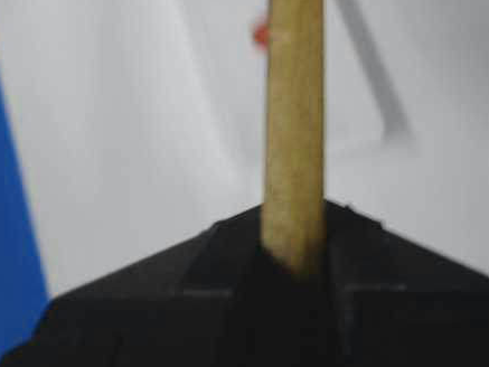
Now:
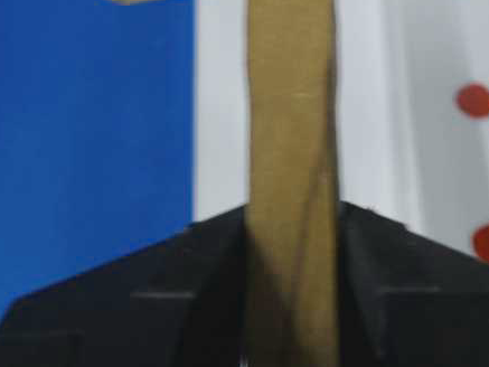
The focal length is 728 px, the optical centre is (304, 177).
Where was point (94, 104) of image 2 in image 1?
out of view
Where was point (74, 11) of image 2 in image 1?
out of view
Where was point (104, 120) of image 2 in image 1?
out of view
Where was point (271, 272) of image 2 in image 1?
moved
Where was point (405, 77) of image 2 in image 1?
out of view
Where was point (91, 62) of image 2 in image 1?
out of view
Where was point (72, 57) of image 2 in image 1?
out of view
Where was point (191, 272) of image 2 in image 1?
on the gripper
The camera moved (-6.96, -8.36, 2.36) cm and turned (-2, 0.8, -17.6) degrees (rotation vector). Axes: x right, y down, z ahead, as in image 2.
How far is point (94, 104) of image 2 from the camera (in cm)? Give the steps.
Match in image 1: out of view, so can't triangulate
Depth ≈ 29.6 cm
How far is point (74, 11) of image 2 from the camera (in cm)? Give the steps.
Match in image 1: out of view, so can't triangulate
Depth ≈ 30.7 cm
